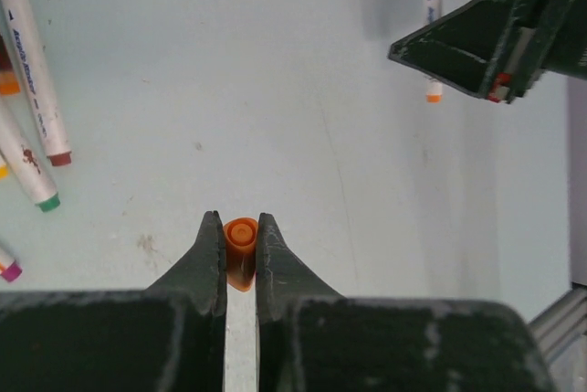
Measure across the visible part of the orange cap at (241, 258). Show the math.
Real size ~ 2.4 cm
Edges: (241, 218), (241, 290)
Size in pixels = 290 - 218 = 72 px
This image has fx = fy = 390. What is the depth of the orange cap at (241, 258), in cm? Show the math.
Distance = focal length * real size / size in pixels = 390 * 2.4 / 72 = 13.0 cm
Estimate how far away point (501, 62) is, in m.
0.25
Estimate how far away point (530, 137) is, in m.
0.50
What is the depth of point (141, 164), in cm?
24.2
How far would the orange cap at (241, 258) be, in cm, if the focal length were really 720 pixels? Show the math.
Distance = focal length * real size / size in pixels = 720 * 2.4 / 72 = 24.0 cm
